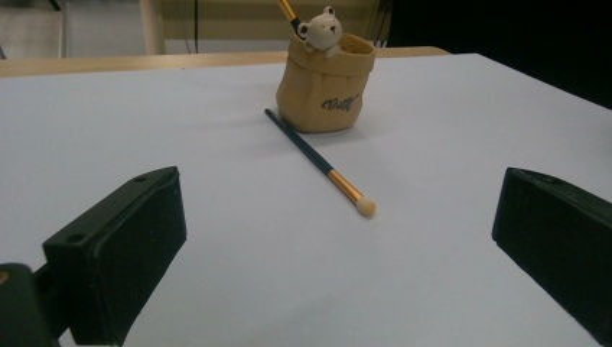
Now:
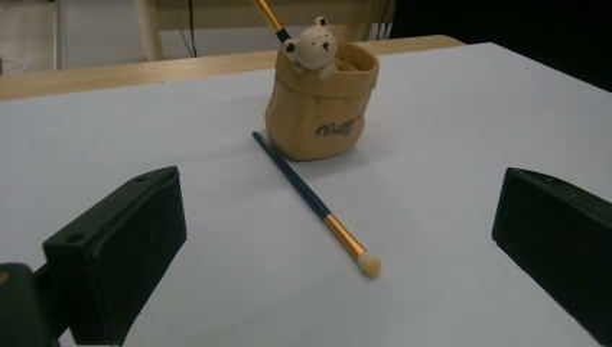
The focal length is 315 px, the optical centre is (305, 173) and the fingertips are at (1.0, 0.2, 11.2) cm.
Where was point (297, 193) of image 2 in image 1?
[304, 156]
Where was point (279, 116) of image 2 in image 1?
[290, 92]
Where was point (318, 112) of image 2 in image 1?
[324, 87]
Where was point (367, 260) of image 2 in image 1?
[364, 203]
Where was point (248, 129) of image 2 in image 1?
[261, 107]
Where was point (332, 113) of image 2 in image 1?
[336, 89]
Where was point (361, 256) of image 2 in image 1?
[359, 200]
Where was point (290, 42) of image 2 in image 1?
[304, 25]
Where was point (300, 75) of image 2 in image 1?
[311, 54]
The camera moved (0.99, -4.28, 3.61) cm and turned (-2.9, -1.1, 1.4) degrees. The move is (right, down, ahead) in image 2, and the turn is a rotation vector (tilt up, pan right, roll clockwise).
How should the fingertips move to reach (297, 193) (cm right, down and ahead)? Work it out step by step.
Match in image 1: (304, 156)
Lens distortion: small
Without the rotation = (304, 156) rotated by (2.9, 1.1, -1.4) degrees = (309, 140)
Parallax in y = 140 − 193 = -53 px
Pixels from centre = 140 − 173 = -33 px
Depth = (focal length × move down − pixels from centre × move ahead) / parallax = (315 × (-4.28) − (-33) × 3.61) / (-53) = (-1348.2 − (-119.13)) / (-53) = -1229.07 / (-53) = 23.2 cm
Right of the camera = (x − centre x) × depth / focal length = (297 − 305) × 23.2 / 315 = -0.6 cm
Down from the camera = (y − centre y) × depth / focal length = (193 − 173) × 23.2 / 315 = 1.5 cm
From the fingertips = (right, down, depth) − fingertips = (-0.6, 1.5, 23.2) − (1.0, 0.2, 11.2) = (-1.6, 1.3, 12.0) cm
Would closing now pinch that exact spot? no
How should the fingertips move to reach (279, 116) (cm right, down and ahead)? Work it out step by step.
Match in image 1: (290, 92)
Lens distortion: small
Without the rotation = (290, 92) rotated by (2.9, 1.1, -1.4) degrees = (294, 75)
Parallax in y = 75 − 116 = -41 px
Pixels from centre = 75 − 173 = -98 px
Depth = (focal length × move down − pixels from centre × move ahead) / parallax = (315 × (-4.28) − (-98) × 3.61) / (-41) = (-1348.2 − (-353.78)) / (-41) = -994.42 / (-41) = 24.3 cm
Right of the camera = (x − centre x) × depth / focal length = (279 − 305) × 24.3 / 315 = -2.0 cm
Down from the camera = (y − centre y) × depth / focal length = (116 − 173) × 24.3 / 315 = -4.4 cm
From the fingertips = (right, down, depth) − fingertips = (-2.0, -4.4, 24.3) − (1.0, 0.2, 11.2) = (-3.0, -4.6, 13.1) cm
Would closing now pinch that exact spot? no
